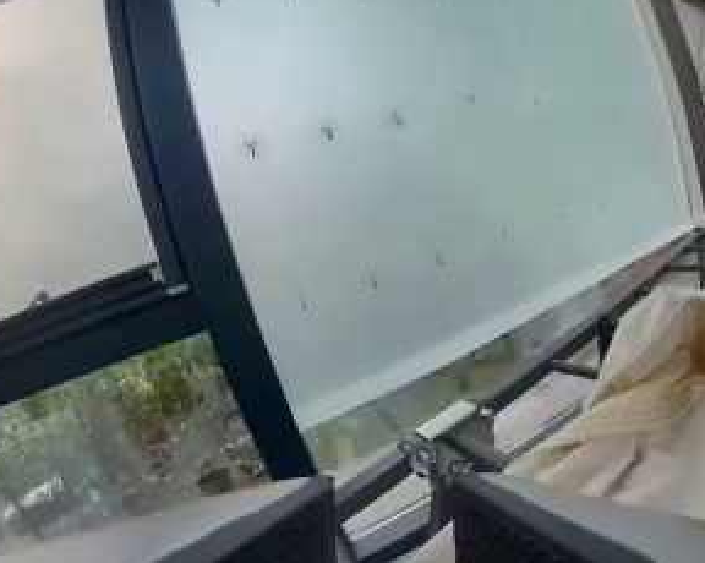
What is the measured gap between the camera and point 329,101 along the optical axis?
0.693 metres

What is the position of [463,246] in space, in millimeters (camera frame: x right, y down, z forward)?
(244, -80, 788)

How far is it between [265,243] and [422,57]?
52.8cm

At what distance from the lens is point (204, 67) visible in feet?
2.055

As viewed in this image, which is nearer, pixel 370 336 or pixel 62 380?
pixel 62 380

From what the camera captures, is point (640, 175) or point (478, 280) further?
point (640, 175)

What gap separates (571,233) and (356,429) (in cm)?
74.4

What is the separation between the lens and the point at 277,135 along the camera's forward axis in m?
0.671

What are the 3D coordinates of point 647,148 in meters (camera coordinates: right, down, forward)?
(0.985, -0.471, 0.992)

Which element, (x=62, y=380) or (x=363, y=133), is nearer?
(x=62, y=380)

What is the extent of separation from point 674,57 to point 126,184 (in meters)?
1.760

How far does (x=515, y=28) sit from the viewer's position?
0.810m

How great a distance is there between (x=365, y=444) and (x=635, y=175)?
45.06 inches

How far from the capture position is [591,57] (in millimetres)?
899

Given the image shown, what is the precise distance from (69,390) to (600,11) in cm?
176.5

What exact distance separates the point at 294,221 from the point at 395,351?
1.079ft

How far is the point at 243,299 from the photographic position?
0.562 meters

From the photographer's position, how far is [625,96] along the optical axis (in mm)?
952

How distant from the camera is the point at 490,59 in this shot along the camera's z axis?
2.593 ft

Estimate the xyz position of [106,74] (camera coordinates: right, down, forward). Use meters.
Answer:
(-0.482, -0.399, 0.612)

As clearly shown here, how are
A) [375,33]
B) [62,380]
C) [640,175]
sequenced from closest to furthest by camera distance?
[62,380], [375,33], [640,175]

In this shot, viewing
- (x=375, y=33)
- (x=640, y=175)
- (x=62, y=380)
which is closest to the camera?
(x=62, y=380)

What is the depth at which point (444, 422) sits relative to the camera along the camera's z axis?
29.9cm
